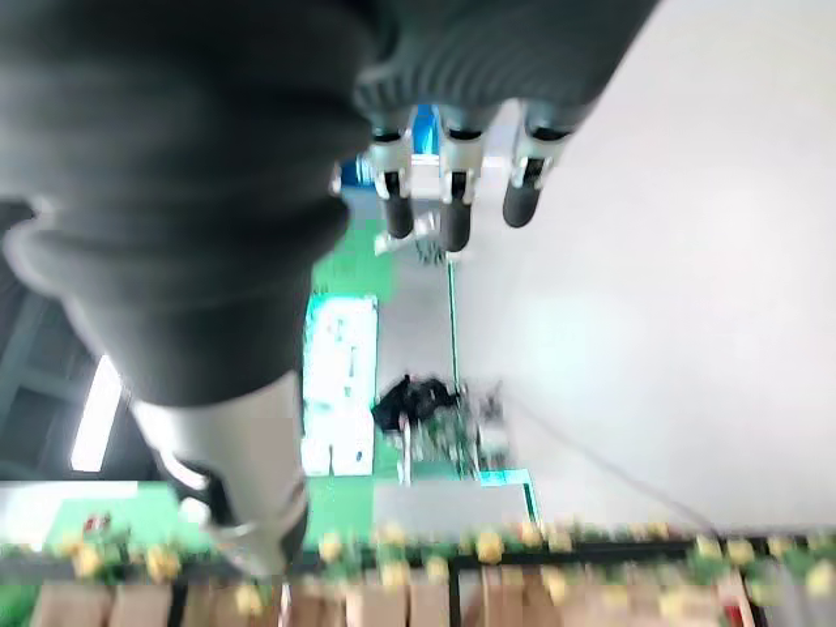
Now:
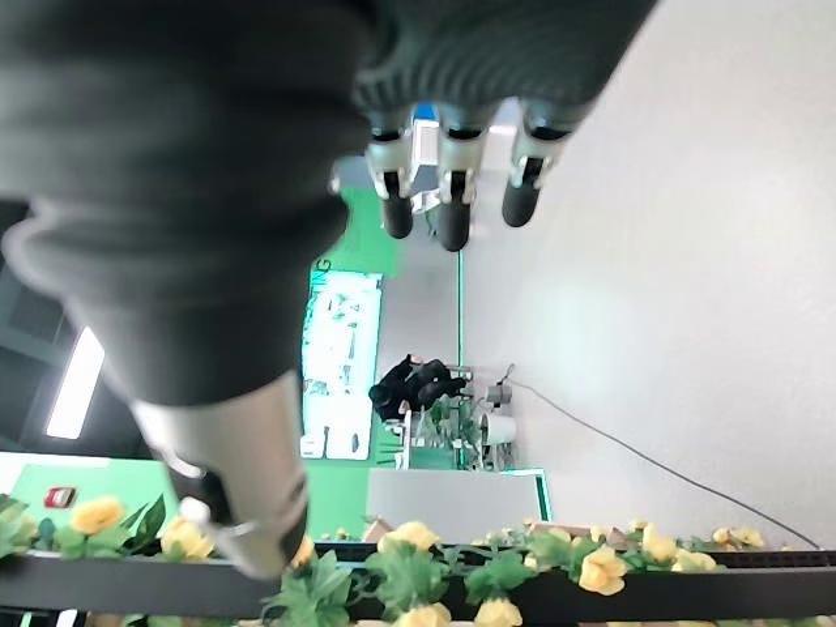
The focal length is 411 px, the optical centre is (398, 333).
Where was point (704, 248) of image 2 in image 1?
[648, 289]
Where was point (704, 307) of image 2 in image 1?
[650, 337]
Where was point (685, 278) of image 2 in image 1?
[635, 312]
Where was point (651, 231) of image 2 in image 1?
[608, 271]
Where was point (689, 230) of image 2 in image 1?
[636, 273]
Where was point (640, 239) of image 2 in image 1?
[601, 277]
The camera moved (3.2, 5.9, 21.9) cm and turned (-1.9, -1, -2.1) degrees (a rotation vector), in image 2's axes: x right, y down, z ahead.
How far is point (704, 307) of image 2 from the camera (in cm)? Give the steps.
Match in image 1: (650, 337)
Lens distortion: small
Corrected for the turn = (650, 337) rotated by (1.9, 1, 2.1) degrees = (660, 333)
Parallax in x = 660 - 704 = -44 px
Pixels from centre = 660 - 398 = 262 px
Depth = (focal length · move right - pixels from centre · move ahead) / parallax = (411 · 3.2 - 262 · 21.9) / (-44) = (1315.2 - 5737.8) / (-44) = -4422.6 / (-44) = 100.5 cm
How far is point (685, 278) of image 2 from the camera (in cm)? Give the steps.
Match in image 1: (635, 312)
Lens distortion: small
Corrected for the turn = (635, 312) rotated by (1.9, 1, 2.1) degrees = (646, 307)
Parallax in x = 646 - 685 = -39 px
Pixels from centre = 646 - 398 = 248 px
Depth = (focal length · move right - pixels from centre · move ahead) / parallax = (411 · 3.2 - 248 · 21.9) / (-39) = (1315.2 - 5431.2) / (-39) = -4116 / (-39) = 105.5 cm
